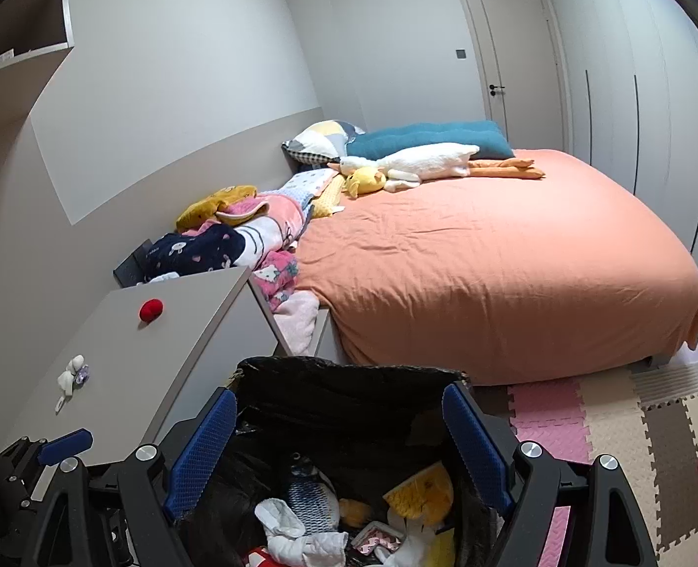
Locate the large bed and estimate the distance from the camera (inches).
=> (497, 273), 31.5 inches
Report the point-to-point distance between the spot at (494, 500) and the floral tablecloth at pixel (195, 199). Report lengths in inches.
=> I can't spot any floral tablecloth.
